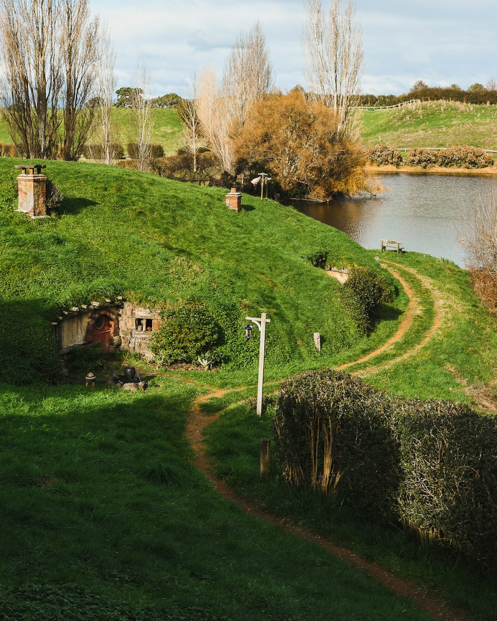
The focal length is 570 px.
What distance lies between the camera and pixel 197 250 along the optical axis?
24.7 metres

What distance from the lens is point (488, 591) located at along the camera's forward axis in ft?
29.0

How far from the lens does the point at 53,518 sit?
27.1 ft

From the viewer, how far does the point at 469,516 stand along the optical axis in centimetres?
920

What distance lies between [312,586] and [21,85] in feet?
110

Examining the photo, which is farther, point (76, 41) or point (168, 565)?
point (76, 41)

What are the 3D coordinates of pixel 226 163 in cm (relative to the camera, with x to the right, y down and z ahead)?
(-194, -1315, 5091)

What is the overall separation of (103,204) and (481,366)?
17.8 meters

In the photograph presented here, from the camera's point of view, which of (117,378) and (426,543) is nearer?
(426,543)

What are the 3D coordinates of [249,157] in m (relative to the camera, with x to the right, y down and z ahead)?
(0.11, -13.77, 51.25)

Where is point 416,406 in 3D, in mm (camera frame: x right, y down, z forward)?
(3277, 1869, 11109)

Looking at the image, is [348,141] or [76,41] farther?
[348,141]

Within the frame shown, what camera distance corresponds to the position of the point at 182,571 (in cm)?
777

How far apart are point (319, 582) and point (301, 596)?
65 centimetres

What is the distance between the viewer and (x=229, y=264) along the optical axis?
2430 cm

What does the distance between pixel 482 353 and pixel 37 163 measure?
23.5 metres

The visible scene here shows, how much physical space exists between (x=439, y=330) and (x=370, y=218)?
2509 centimetres

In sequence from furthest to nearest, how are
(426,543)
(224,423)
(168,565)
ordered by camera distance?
1. (224,423)
2. (426,543)
3. (168,565)

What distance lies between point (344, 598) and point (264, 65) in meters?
60.3

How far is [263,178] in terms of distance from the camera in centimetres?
3931

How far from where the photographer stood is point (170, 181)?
33219mm

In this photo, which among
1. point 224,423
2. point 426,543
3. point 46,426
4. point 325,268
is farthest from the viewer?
point 325,268

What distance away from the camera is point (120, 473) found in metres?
11.0
